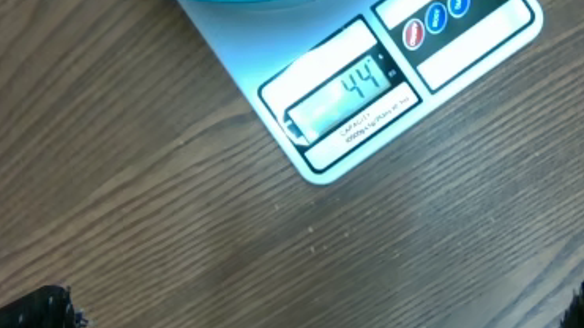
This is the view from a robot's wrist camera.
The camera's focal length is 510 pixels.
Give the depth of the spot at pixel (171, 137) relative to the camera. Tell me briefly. Depth: 29.5 centimetres.
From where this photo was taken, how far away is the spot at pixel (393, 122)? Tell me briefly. I'd estimate 26.3 centimetres.
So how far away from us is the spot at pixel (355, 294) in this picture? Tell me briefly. Around 28.1 centimetres.
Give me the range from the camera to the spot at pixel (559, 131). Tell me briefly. I'd estimate 26.6 centimetres.
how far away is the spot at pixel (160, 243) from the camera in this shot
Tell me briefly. About 29.6 centimetres.
